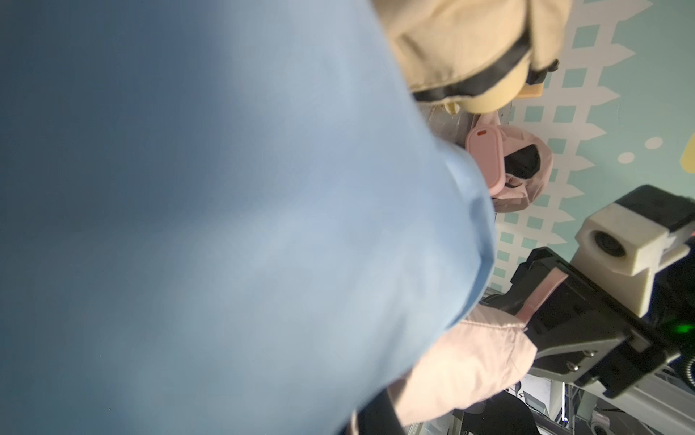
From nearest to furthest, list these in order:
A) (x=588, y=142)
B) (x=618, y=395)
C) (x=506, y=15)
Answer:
(x=506, y=15) < (x=618, y=395) < (x=588, y=142)

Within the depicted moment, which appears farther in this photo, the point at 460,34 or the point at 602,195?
the point at 602,195

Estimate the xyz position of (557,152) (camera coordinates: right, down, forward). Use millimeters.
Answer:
(431, -114, 504)

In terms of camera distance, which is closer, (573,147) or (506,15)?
(506,15)

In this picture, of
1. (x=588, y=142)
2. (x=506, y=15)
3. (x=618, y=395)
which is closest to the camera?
(x=506, y=15)

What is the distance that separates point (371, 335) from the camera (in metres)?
0.060

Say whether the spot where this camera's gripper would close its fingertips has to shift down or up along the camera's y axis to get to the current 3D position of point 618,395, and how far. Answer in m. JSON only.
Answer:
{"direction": "down", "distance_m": 0.069}

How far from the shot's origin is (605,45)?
15.93 inches

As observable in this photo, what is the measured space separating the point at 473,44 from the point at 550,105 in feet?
1.904

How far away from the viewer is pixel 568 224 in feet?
1.804

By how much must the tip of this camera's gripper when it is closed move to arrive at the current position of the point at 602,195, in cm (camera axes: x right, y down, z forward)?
(51.3, -8.0, 39.8)

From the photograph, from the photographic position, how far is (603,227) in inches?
6.51

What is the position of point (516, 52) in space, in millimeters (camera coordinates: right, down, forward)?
(42, -38, 62)

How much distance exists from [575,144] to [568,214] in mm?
148

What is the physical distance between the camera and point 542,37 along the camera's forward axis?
0.195 ft

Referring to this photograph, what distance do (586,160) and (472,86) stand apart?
1.982ft

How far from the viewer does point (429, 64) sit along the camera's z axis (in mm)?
63

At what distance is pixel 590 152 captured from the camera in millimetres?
474

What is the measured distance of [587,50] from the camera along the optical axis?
41.9cm

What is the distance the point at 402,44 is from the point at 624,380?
26.2 centimetres

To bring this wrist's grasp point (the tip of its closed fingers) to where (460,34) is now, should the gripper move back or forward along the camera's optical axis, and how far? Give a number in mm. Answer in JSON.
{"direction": "back", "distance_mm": 41}

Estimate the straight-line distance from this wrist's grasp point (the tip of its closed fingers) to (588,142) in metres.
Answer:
0.619

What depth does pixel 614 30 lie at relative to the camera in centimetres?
39.3

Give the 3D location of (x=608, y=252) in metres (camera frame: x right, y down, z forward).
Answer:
(0.187, 0.028, 0.175)

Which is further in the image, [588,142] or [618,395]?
[588,142]

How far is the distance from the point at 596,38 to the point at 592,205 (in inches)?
11.64

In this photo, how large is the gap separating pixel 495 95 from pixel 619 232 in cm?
16.2
